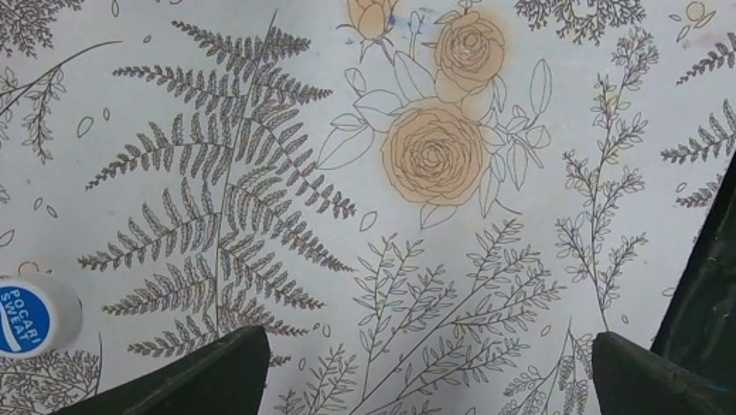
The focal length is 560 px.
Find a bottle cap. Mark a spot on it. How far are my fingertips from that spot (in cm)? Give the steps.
Where the fingertips would meet: at (428, 343), depth: about 14.9 cm
Bottle cap: at (37, 312), depth: about 19.5 cm
Ahead = object depth - fingertip depth = 19.5 - 14.9 = 4.6 cm
Right of the fingertips: about -14.0 cm
Down from the fingertips: about -0.5 cm
Total distance = sqrt(ahead^2 + right^2 + down^2) = sqrt(4.6^2 + (-14.0)^2 + (-0.5)^2) = 14.7 cm
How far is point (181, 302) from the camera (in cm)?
21.4
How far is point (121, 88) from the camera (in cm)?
20.1
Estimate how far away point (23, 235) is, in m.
0.205
